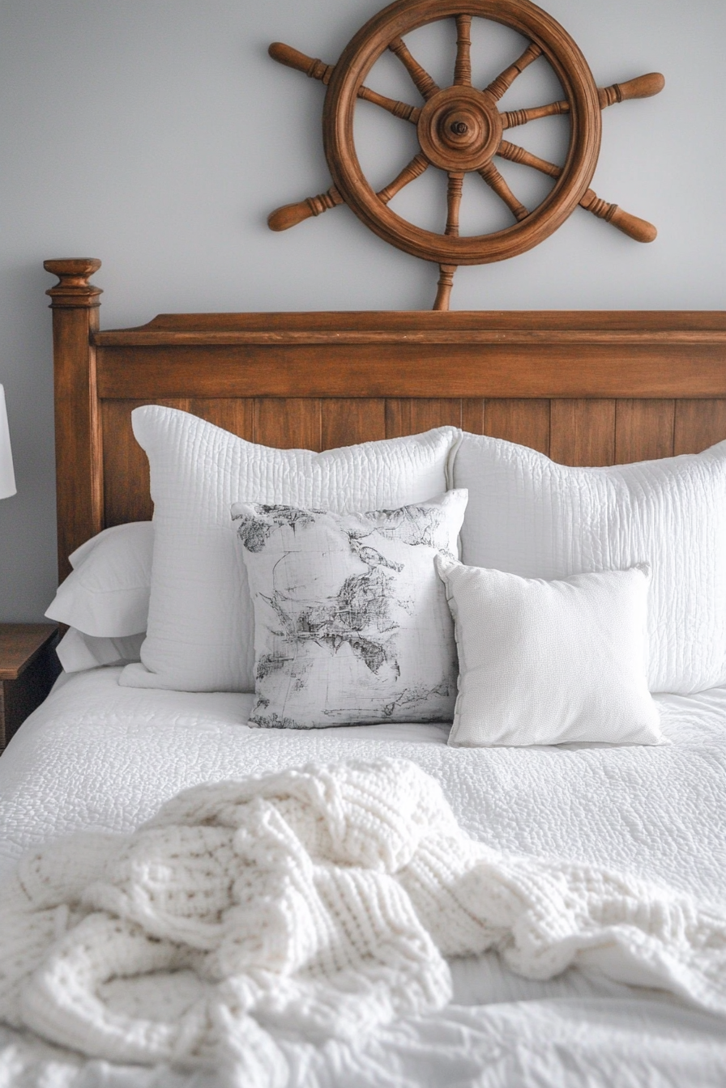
estimated depth of the map print throw pillow at pixel <352, 613> ... 2.87 metres
the ship wheel hub at pixel <459, 129> camera distance ... 3.42 metres
pixel <414, 693>/the ship wheel spoke at pixel <604, 98> closer to camera ... pixel <414, 693>
the ship wheel hub at pixel <459, 129> distance from the map print throw pillow at pixel <352, 613> ... 1.21 metres
the white pillow at pixel <208, 532> distance from lens ... 3.04 metres
pixel <718, 652> camera distance ... 3.05 metres
pixel <312, 659> distance to camera ... 2.86 metres
Euclidean pixel <718, 652>–the white pillow at pixel <208, 532> ... 1.04 metres
